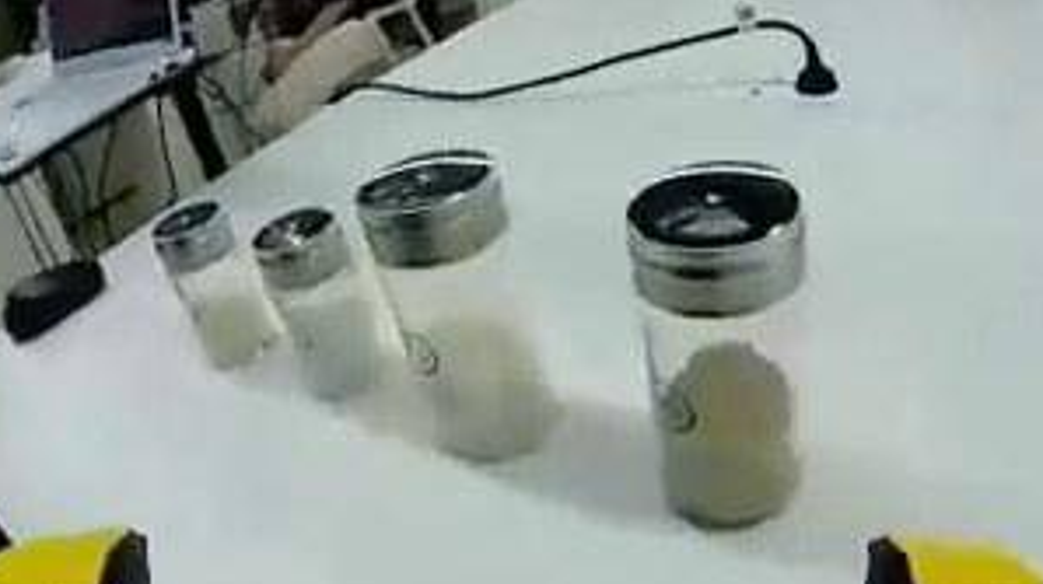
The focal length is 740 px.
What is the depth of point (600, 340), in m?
0.36
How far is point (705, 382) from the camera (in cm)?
21.6
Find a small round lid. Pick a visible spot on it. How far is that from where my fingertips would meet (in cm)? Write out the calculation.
Where the fingertips would meet: pixel (563, 516), depth ~ 12.8 cm
Small round lid: pixel (719, 250), depth ~ 19.3 cm
Ahead = object depth - fingertip depth = 19.3 - 12.8 = 6.5 cm
Right of the fingertips ~ 4.7 cm
Down from the fingertips ~ -4.6 cm
Straight-line distance = sqrt(ahead**2 + right**2 + down**2) = sqrt(6.5**2 + 4.7**2 + (-4.6)**2) = 9.2 cm
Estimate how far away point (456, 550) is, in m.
0.27
